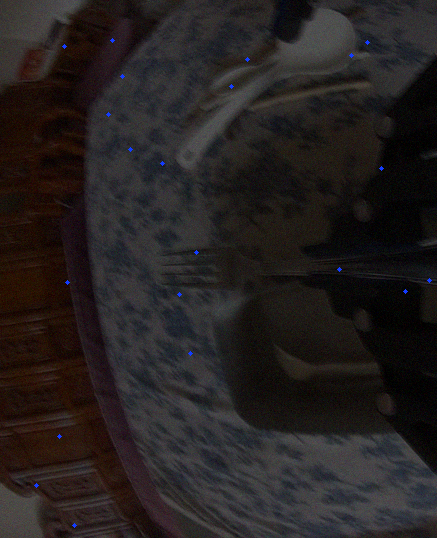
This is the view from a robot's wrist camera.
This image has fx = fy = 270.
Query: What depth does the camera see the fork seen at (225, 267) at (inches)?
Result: about 6.4 inches
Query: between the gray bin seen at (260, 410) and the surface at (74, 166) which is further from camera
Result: the surface at (74, 166)
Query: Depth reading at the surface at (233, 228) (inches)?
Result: about 11.2 inches
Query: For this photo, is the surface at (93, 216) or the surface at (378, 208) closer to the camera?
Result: the surface at (378, 208)
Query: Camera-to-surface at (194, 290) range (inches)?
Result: about 13.0 inches
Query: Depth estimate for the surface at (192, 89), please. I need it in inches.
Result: about 12.4 inches
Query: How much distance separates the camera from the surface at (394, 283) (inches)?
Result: about 2.6 inches
